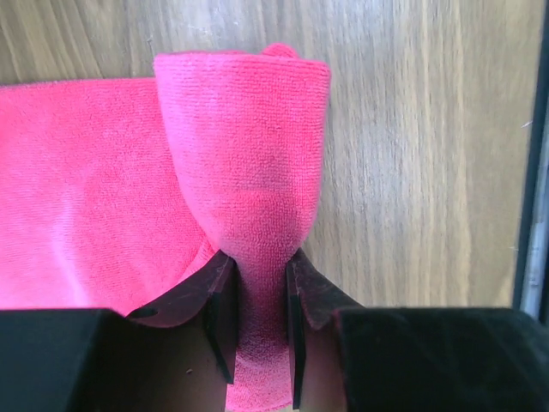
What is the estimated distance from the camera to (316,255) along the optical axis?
17.2 cm

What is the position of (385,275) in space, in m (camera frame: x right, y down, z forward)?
(0.057, 0.034, 0.175)

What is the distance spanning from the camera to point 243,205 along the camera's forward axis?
0.12 meters

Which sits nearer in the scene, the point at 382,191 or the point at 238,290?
the point at 238,290

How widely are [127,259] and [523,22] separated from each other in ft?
0.68

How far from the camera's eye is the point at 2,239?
16.3 cm

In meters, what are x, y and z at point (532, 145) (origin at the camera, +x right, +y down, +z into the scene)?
(0.120, -0.031, 0.155)

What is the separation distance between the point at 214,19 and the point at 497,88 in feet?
0.42

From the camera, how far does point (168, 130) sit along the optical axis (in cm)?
12.6

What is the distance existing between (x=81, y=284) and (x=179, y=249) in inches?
2.12

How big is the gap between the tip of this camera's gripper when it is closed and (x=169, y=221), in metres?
0.05

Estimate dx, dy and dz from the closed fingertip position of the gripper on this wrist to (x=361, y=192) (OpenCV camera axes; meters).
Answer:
(0.047, -0.025, 0.013)

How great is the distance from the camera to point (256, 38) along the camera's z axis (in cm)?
14.2

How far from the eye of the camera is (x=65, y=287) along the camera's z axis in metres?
0.17

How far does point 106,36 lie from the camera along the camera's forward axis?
142 mm

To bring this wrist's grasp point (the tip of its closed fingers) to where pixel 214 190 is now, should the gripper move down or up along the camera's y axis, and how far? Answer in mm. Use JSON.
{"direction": "up", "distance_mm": 23}

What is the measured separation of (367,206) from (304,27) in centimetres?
8.5

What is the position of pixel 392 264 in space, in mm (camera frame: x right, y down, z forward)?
(60, 28, 174)

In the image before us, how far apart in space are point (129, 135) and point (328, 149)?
9.0 cm

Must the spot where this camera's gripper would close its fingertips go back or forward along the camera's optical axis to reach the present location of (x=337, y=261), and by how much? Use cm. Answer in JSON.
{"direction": "forward", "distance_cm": 2.3}

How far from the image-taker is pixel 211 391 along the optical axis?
0.273 feet

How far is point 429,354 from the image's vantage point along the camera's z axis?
1.23 inches

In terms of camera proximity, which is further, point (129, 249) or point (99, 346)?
point (129, 249)

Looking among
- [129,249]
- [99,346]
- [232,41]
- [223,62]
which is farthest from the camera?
[129,249]

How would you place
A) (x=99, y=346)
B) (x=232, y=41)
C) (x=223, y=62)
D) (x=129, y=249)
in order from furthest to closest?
(x=129, y=249) > (x=232, y=41) > (x=223, y=62) > (x=99, y=346)

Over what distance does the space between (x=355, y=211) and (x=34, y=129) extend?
0.502 feet
